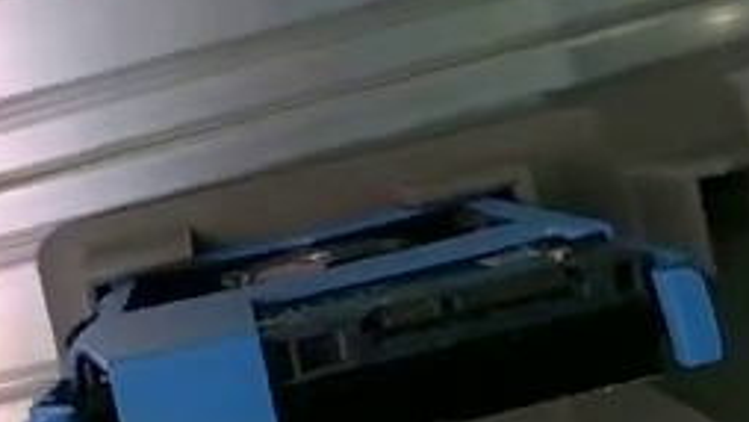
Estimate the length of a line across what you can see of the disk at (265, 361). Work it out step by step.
Physical size ≈ 11.3 cm
Edges: (32, 416), (690, 262)
Size in the image = √((690 − 32)² + (416 − 262)²) = 676 px
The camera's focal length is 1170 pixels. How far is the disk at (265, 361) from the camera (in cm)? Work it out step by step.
Distance from the camera = focal length × physical size / size in the image = 1170 × 11.3 / 676 = 19.6 cm
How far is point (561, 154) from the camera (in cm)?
35.3
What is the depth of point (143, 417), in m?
0.195
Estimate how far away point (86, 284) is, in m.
0.339
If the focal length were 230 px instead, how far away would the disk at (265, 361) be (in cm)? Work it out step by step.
Distance from the camera = focal length × physical size / size in the image = 230 × 11.3 / 676 = 3.8 cm
